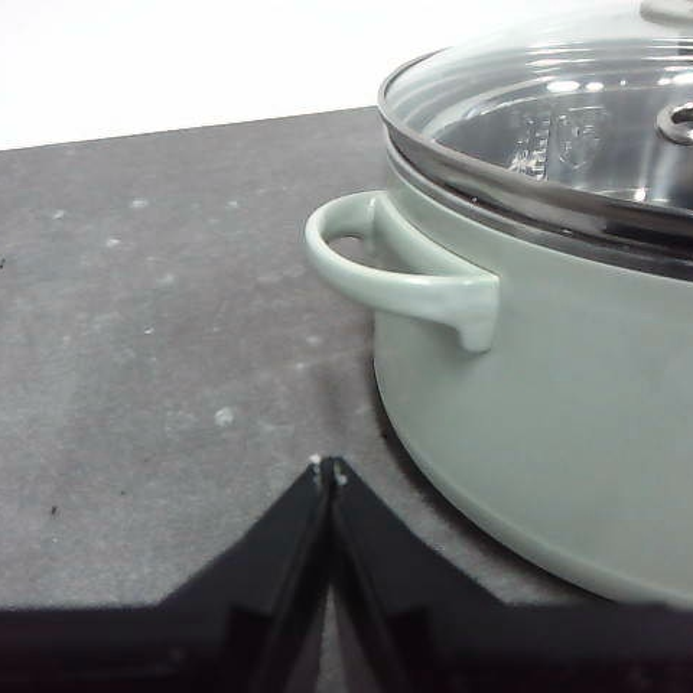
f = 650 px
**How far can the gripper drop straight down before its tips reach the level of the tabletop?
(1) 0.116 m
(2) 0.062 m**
(1)

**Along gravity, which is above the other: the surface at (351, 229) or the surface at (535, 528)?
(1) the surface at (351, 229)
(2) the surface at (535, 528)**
(1)

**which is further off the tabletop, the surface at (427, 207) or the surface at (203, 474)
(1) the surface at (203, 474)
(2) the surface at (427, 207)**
(2)

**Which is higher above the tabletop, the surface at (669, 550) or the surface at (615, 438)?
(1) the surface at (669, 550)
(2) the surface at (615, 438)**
(2)

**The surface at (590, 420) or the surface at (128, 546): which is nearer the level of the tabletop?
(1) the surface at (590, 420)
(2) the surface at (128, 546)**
(2)

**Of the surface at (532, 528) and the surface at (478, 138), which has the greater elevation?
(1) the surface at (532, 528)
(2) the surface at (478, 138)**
(2)

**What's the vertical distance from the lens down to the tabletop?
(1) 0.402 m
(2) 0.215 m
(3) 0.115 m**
(2)

